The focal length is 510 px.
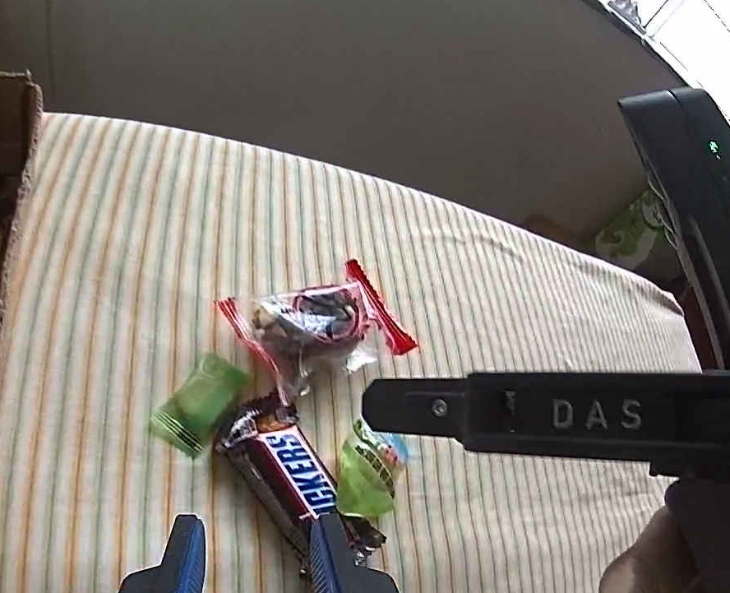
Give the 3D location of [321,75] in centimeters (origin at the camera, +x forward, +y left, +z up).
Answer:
(64.4, 4.5, 30.4)

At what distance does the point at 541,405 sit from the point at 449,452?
14.4 centimetres

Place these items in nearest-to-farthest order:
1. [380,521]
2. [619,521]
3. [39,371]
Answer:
[39,371] < [380,521] < [619,521]

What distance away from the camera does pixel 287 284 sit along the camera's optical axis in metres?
0.255

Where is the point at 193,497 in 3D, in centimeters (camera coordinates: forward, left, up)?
(17.3, 6.4, -7.6)

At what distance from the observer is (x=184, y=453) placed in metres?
0.181

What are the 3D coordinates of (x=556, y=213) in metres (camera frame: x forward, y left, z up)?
(0.926, -0.373, 0.171)

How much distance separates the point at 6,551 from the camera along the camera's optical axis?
0.126 m

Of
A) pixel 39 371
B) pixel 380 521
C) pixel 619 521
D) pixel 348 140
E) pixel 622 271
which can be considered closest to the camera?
pixel 39 371

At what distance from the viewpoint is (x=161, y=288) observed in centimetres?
21.8

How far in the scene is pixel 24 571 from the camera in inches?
4.93

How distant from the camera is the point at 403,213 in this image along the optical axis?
33.4cm

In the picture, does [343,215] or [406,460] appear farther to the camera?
[343,215]

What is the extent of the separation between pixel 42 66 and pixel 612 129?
86.3cm

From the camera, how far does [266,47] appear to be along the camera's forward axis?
59.5 centimetres

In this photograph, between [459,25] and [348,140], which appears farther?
[348,140]

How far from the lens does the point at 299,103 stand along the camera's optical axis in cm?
67.6

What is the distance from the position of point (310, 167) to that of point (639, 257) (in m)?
0.811

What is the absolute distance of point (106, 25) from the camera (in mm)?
510

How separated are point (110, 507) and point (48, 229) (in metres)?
0.138

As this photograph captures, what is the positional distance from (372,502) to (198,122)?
24.66 inches

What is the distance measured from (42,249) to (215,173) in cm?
10.9

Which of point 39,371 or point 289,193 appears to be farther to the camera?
point 289,193
